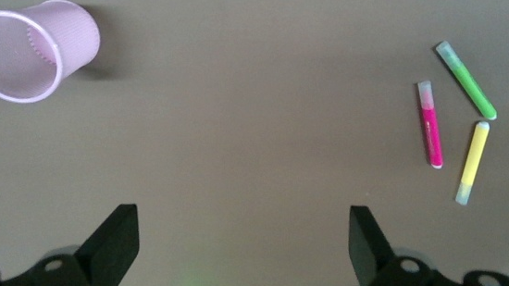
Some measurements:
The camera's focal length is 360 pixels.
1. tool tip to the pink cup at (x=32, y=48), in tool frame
That's 26.4 centimetres left, 9.0 centimetres up and 26.1 centimetres forward.
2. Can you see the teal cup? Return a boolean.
False
